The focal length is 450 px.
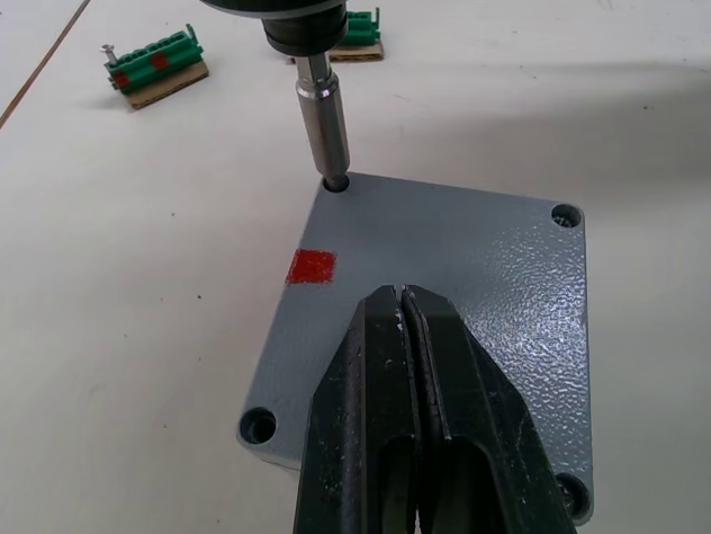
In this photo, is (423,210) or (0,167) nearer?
(423,210)

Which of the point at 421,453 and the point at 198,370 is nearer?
the point at 421,453

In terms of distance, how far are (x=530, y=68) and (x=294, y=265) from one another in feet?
0.589

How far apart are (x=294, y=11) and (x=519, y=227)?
0.075m

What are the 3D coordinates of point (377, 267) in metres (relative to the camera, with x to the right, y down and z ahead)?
(0.005, 0.000, 0.111)

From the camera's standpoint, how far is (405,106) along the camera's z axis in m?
0.206

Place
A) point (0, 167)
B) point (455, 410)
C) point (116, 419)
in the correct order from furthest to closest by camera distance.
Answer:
point (0, 167) > point (116, 419) > point (455, 410)

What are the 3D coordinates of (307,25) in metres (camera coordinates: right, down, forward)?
(-0.009, -0.046, 0.083)

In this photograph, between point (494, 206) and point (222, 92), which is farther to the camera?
point (222, 92)

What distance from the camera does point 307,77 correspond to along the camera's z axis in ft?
0.330

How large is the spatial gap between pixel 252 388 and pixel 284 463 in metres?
0.017

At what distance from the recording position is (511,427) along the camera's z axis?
0.202ft

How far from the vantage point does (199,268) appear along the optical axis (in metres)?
0.162

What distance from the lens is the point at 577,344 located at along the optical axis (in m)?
0.098

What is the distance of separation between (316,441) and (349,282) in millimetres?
53

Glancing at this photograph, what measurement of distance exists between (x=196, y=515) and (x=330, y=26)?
0.415ft

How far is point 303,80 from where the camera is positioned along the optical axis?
103 millimetres

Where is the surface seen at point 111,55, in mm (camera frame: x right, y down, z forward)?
(-122, -105, 217)

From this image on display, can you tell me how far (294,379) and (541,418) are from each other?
53 mm

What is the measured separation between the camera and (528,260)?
0.110 meters

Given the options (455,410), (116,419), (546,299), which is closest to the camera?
(455,410)

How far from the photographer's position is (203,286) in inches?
6.20

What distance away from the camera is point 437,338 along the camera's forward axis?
0.074 metres
